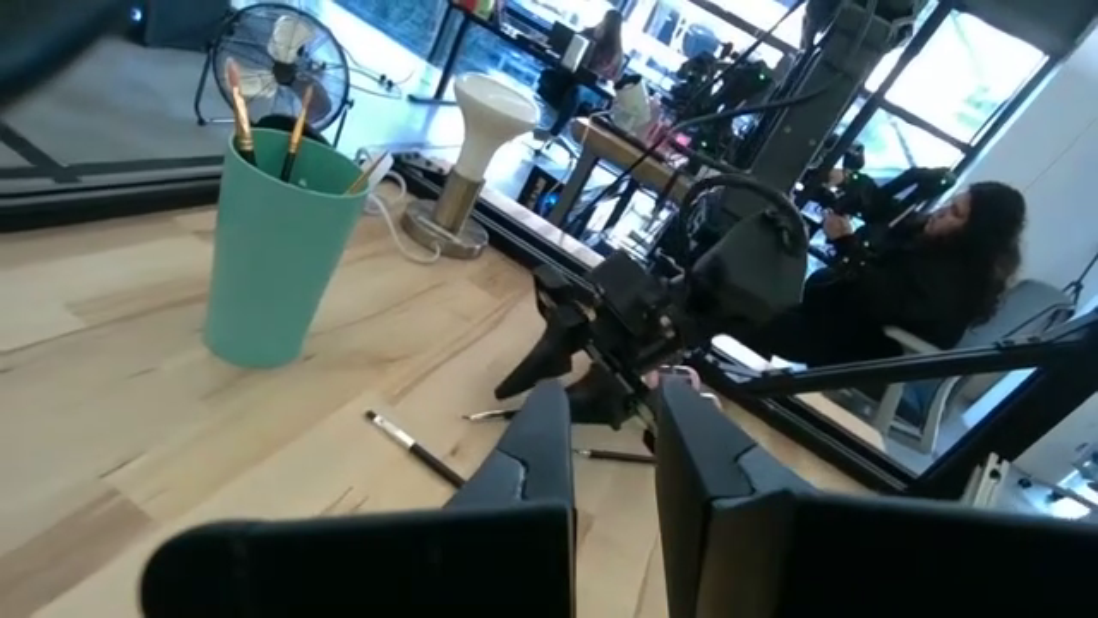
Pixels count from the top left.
Question: Suppose you trimmed away the right half of the picture. Would most of the teal cup remain?
a. no
b. yes
Answer: b

Question: Suppose the image is mirrored across its vertical midline. Is the teal cup then left or right of centre?
a. left
b. right
Answer: b

